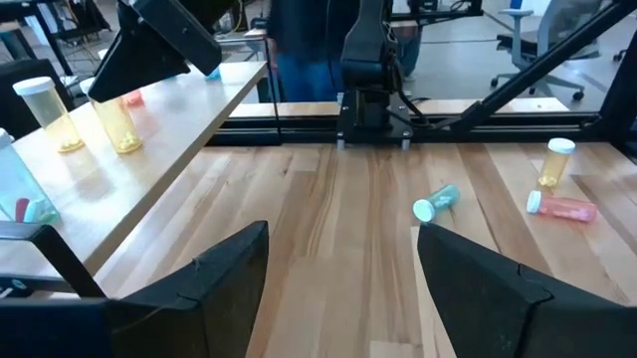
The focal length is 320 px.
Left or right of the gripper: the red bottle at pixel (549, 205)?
Right, that's it.
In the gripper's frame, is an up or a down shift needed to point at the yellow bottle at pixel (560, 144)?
You'd move down.
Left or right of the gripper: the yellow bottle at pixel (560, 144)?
Right, that's it.
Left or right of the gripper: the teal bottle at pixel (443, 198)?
Right, that's it.
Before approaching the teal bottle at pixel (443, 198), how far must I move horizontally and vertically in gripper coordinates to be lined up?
Shift 13.7 cm right and 9.6 cm down.
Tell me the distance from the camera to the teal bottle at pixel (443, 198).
Roughly 38.7 cm from the viewpoint.
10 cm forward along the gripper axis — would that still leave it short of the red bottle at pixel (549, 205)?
Yes.
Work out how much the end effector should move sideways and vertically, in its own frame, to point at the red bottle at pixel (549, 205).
It's 25.2 cm right and 9.5 cm down.
